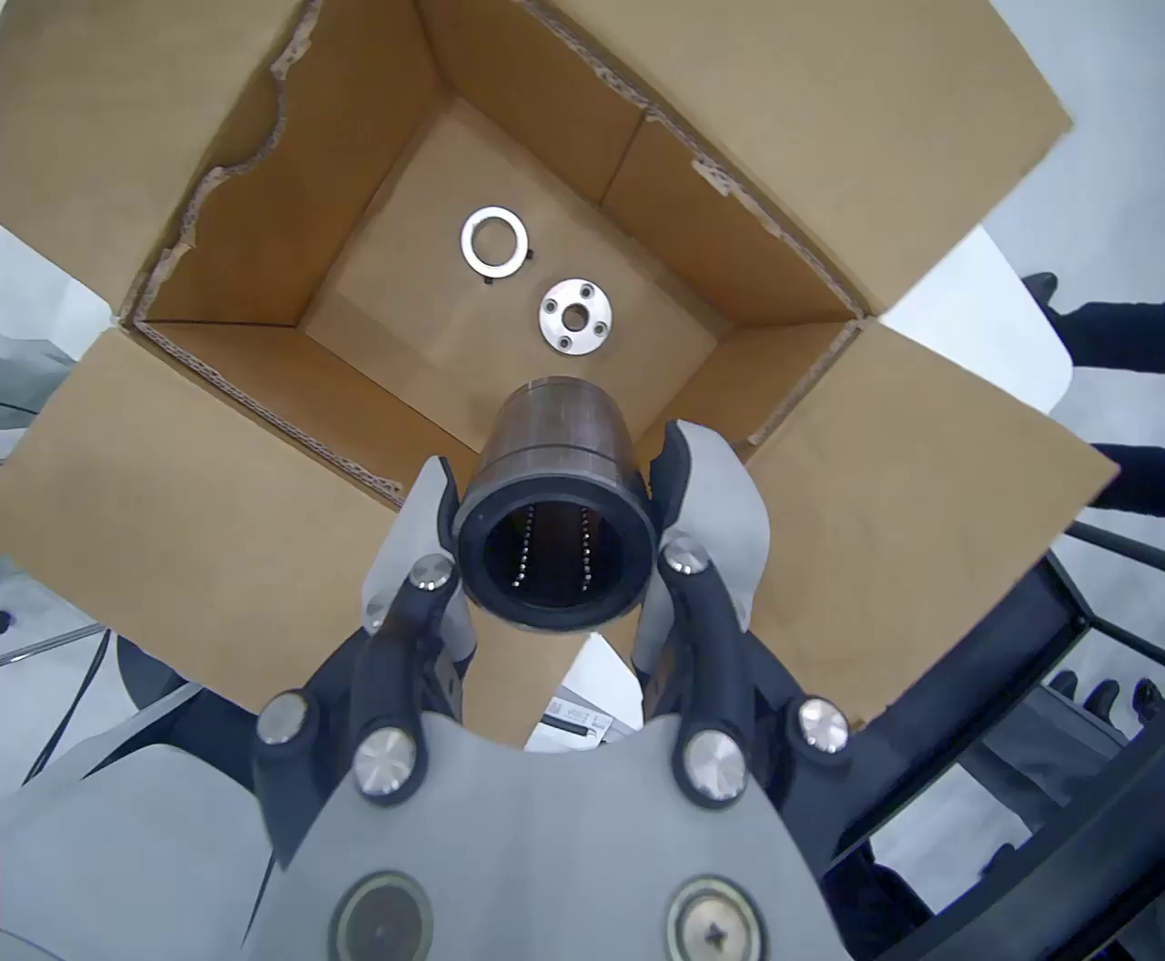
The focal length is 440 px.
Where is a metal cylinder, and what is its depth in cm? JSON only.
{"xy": [554, 527], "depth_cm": 12.2}
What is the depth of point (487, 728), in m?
0.242
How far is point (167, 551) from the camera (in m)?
0.201
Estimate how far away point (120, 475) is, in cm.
19.6
